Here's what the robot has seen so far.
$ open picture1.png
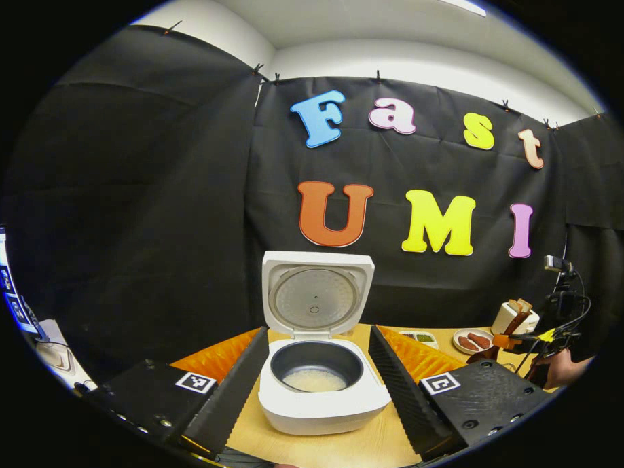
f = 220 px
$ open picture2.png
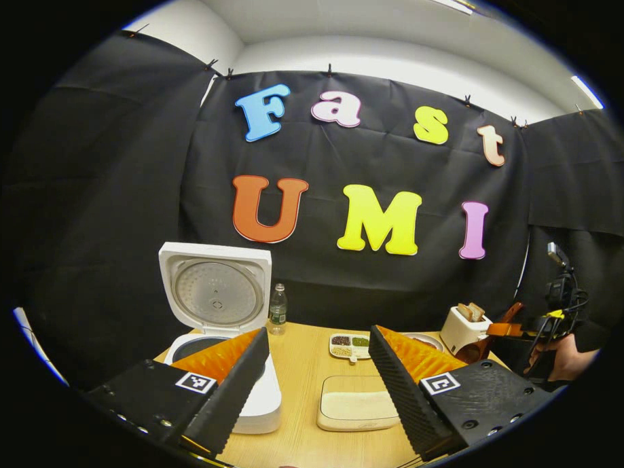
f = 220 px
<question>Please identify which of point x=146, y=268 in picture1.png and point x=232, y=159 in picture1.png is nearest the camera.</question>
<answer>Point x=146, y=268 in picture1.png</answer>
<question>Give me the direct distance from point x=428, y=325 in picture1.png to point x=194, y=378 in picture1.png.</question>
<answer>1.035 m</answer>
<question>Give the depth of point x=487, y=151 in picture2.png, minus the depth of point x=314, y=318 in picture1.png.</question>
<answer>0.229 m</answer>
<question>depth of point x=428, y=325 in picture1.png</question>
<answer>0.811 m</answer>
